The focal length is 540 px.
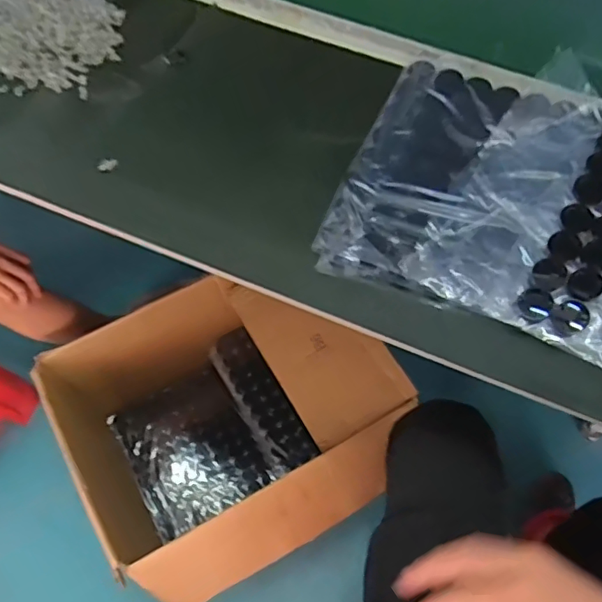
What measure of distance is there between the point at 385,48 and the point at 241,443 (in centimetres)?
78.2

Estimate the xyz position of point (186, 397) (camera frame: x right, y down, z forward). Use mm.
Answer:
(-245, 214, 1186)

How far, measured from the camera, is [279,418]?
105.8 cm

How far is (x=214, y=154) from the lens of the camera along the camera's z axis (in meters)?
0.576

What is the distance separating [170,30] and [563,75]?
1.432 ft

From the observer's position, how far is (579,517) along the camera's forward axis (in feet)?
2.919

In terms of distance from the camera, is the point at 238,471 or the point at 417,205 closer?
the point at 417,205

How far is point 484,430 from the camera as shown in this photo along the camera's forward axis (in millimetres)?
605

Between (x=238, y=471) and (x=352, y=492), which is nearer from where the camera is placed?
(x=352, y=492)

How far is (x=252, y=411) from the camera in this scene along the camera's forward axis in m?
1.086

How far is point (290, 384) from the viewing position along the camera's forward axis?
938 millimetres

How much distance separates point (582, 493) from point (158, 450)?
84.9cm

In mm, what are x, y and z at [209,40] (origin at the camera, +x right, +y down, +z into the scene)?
(-97, -284, 670)

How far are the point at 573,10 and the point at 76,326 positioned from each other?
45.61 inches

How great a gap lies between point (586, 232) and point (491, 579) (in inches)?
12.56

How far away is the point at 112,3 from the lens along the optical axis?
706mm

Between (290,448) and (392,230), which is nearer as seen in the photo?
(392,230)

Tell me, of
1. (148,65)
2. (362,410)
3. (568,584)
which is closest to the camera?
(568,584)

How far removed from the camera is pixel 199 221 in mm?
557

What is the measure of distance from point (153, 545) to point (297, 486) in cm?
35.0

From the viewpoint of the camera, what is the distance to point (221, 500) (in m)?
1.063

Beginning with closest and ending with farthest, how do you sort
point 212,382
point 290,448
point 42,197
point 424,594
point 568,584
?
point 568,584 → point 424,594 → point 42,197 → point 290,448 → point 212,382

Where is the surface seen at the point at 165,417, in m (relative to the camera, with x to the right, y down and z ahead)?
(-0.289, 0.255, 1.171)
